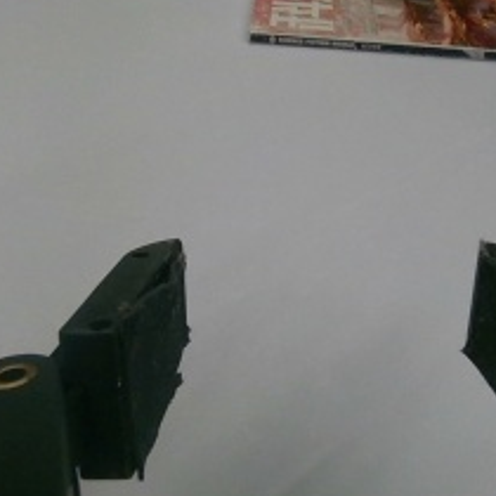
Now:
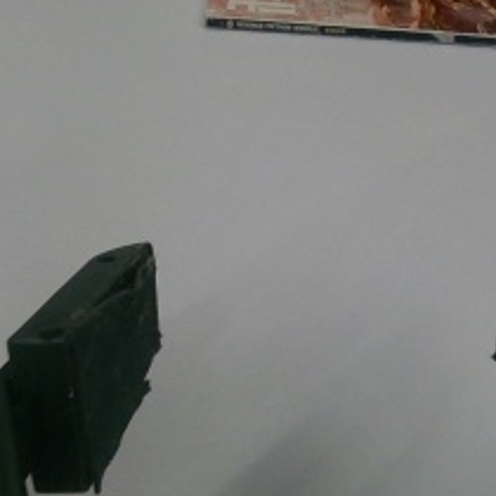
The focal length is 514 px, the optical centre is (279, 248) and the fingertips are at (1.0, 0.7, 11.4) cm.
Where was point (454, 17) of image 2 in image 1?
[484, 34]
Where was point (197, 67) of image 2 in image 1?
[242, 80]
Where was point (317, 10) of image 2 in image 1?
[354, 27]
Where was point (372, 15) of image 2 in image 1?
[405, 32]
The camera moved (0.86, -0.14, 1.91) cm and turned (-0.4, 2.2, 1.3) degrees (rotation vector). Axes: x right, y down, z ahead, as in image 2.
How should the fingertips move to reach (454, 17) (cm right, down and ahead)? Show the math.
In image 1: (484, 34)
Lens distortion: small, but there's too little parallax to triangulate reliably
Depth: about 31.4 cm
Right of the camera = (x - centre x) * depth / focal length = (454 - 279) * 31.4 / 514 = 10.7 cm
Down from the camera = (y - centre y) * depth / focal length = (17 - 248) * 31.4 / 514 = -14.1 cm
Offset = (right, down, depth) - fingertips = (10.7, -14.1, 31.4) - (1.0, 0.7, 11.4) = (9.7, -14.8, 20.0) cm
Between the fingers? no
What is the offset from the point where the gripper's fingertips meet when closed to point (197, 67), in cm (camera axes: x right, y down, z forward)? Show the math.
In image 1: (242, 80)
Lens distortion: small
Without the rotation = (242, 80) rotated by (0.4, -2.2, -1.3) degrees = (218, 77)
Disparity in x = 218 - 197 = 21 px
Pixels from centre = 218 - 279 = -61 px
Depth = (focal length * move right - pixels from centre * move ahead) / disparity = (514 * 0.86 - (-61) * 1.91) / 21 = (442.04 - (-116.51)) / 21 = 558.55 / 21 = 26.6 cm
Right of the camera = (x - centre x) * depth / focal length = (197 - 279) * 26.6 / 514 = -4.2 cm
Down from the camera = (y - centre y) * depth / focal length = (67 - 248) * 26.6 / 514 = -9.4 cm
Offset = (right, down, depth) - fingertips = (-4.2, -9.4, 26.6) - (1.0, 0.7, 11.4) = (-5.2, -10.1, 15.2) cm
Between the fingers? no
